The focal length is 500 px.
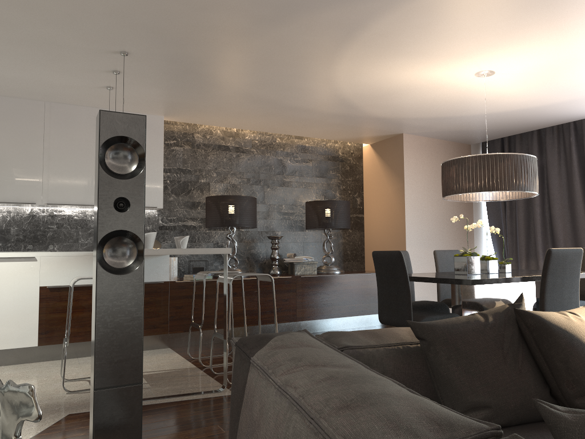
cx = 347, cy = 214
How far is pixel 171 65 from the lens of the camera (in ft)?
13.5

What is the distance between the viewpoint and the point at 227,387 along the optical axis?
11.9ft

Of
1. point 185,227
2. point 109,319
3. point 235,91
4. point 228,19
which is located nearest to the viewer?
point 109,319

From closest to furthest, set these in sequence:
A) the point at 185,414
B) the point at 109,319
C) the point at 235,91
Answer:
the point at 109,319, the point at 185,414, the point at 235,91

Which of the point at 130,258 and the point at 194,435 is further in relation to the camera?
the point at 194,435

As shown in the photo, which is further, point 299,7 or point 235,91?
point 235,91

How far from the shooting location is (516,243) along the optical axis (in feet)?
22.8

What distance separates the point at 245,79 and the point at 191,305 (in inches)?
95.3

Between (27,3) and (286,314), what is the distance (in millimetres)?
3893

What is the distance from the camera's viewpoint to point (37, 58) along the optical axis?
3.92 meters

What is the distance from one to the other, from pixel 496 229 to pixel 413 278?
1012mm

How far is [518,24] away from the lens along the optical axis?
3.46m

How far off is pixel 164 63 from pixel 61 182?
193cm

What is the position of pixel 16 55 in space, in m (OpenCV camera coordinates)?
(-2.54, -1.22, 3.85)

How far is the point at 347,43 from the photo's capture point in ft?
12.2

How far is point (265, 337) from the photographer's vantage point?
5.08 ft

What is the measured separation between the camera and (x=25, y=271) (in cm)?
453

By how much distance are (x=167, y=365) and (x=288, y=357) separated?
3.48 metres

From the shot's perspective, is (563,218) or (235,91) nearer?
(235,91)

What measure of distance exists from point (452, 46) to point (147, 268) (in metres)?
3.58

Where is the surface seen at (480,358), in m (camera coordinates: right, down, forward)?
(0.41, 0.45, 1.55)

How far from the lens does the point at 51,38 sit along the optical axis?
11.7ft

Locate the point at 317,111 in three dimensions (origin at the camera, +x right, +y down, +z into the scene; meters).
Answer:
(-0.33, -1.13, 5.52)
